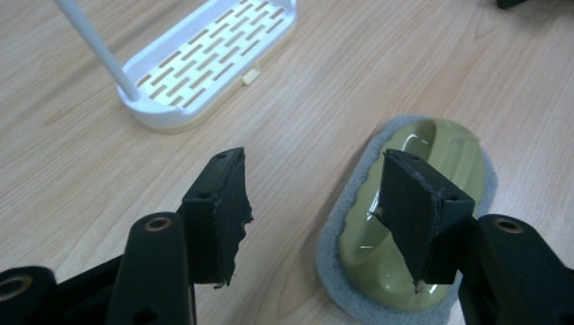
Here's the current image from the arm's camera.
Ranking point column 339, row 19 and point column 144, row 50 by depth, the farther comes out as point column 339, row 19.
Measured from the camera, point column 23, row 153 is 21.8 centimetres away.
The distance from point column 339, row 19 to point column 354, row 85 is 7.9 centimetres.
